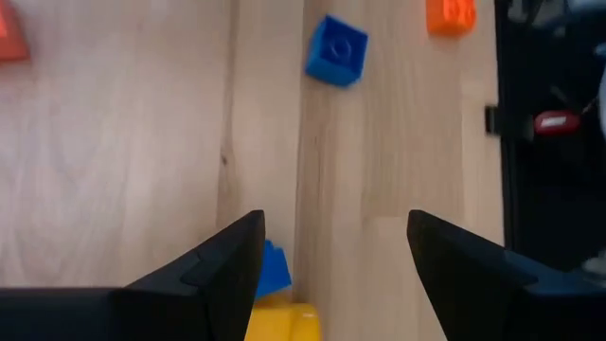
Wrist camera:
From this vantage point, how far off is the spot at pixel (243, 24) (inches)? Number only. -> 7.4
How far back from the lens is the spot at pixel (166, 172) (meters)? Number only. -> 0.165
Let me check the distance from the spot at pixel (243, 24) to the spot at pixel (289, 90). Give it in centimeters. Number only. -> 4.9
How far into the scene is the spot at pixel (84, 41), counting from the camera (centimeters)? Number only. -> 15.6
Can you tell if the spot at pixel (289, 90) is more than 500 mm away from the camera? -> No
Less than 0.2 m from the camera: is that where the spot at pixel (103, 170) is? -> Yes
